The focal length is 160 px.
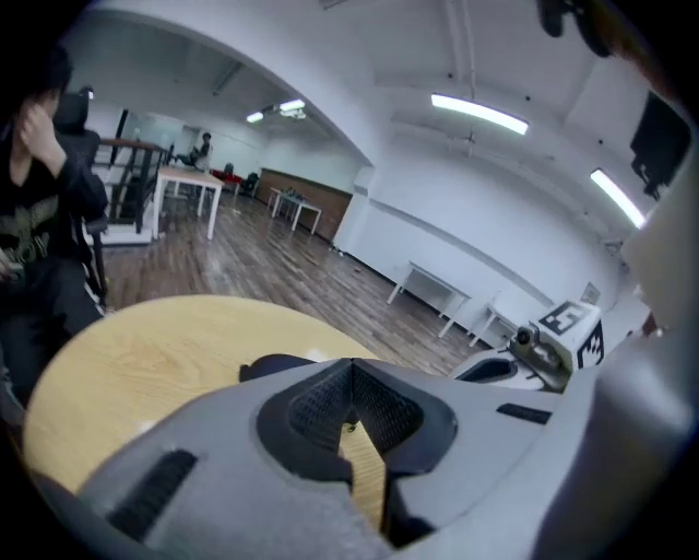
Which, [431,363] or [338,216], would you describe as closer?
[431,363]

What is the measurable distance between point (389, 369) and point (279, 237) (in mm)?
3257

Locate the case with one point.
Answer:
(273,368)

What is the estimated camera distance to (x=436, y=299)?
9.642 feet

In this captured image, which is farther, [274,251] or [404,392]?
[274,251]

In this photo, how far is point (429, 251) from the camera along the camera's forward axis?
2947mm

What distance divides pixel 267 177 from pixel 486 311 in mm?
7404

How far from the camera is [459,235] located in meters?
2.60

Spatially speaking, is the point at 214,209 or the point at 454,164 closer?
the point at 214,209

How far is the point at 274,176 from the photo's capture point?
490.5 centimetres

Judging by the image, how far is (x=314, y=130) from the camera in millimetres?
3705

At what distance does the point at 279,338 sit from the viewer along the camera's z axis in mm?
273

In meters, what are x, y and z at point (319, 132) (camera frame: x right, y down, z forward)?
(-0.819, -4.118, 3.754)

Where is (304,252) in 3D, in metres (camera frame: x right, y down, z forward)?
(-0.793, -0.469, 2.886)

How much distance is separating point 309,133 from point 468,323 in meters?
6.32

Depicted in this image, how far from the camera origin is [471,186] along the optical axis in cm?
235.8

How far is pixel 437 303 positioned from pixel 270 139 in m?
7.42

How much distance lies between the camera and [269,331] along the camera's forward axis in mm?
274
